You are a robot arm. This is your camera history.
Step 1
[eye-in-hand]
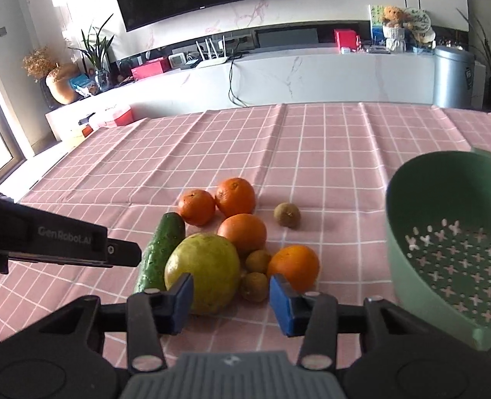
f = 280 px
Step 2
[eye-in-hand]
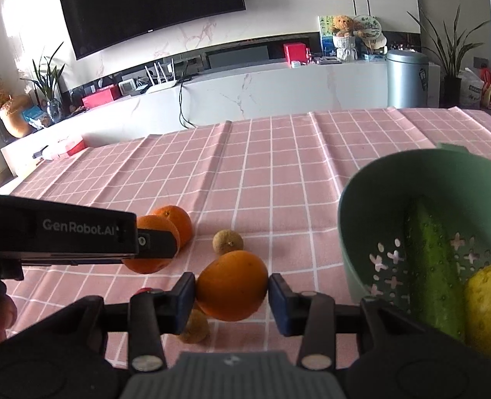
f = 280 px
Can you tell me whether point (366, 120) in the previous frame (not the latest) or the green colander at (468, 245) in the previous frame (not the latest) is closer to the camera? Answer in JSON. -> {"value": "green colander at (468, 245) in the previous frame (not the latest)"}
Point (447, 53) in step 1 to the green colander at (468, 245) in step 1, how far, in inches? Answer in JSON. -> {"value_in": 57.0}
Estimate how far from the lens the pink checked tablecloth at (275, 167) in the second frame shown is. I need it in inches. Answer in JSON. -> {"value_in": 15.4}
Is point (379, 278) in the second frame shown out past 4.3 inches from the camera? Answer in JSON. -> {"value": true}
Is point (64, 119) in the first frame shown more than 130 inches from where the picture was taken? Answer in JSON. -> {"value": false}
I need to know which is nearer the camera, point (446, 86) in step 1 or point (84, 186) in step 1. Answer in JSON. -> {"value": "point (84, 186) in step 1"}
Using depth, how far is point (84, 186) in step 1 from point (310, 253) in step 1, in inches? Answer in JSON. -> {"value_in": 17.2}
